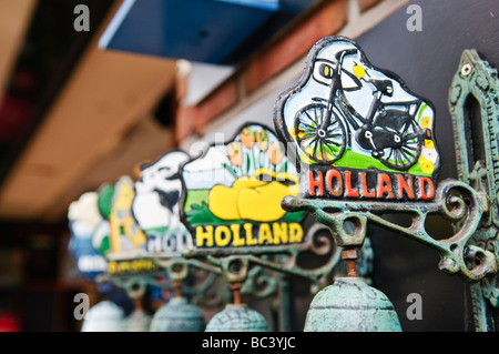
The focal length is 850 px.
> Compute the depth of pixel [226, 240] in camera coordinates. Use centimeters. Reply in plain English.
Measured from the camera, pixel [226, 240] is 82.8 cm away.
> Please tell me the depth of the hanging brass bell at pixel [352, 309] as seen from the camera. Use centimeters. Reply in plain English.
The distance between the lens and the hanging brass bell at pixel [352, 309] is 63.3 cm.
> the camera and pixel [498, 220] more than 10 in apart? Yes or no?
yes
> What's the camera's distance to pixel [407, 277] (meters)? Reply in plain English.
Pixel [407, 277] sits 0.870 m from the camera.
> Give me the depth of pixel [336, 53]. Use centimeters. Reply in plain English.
Pixel [336, 53] lies at roughly 67.6 cm from the camera.
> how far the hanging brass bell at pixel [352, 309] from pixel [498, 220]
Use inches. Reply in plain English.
The segment joining the hanging brass bell at pixel [352, 309] and pixel [498, 220] has a length of 6.8 in.
